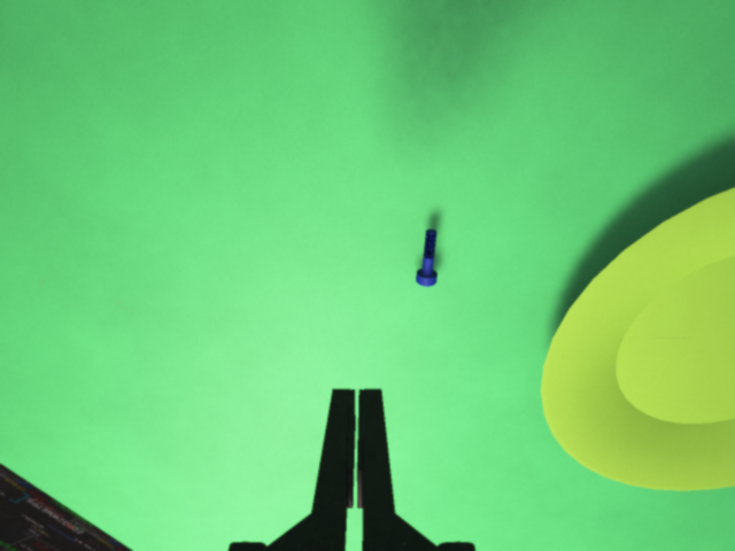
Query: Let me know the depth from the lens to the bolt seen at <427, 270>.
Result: 19.3 centimeters.
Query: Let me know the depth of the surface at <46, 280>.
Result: 20.8 centimeters.
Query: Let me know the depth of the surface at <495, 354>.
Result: 22.5 centimeters.
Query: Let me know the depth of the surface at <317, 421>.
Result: 25.2 centimeters.
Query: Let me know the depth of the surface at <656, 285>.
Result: 19.4 centimeters.
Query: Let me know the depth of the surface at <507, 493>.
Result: 28.1 centimeters.
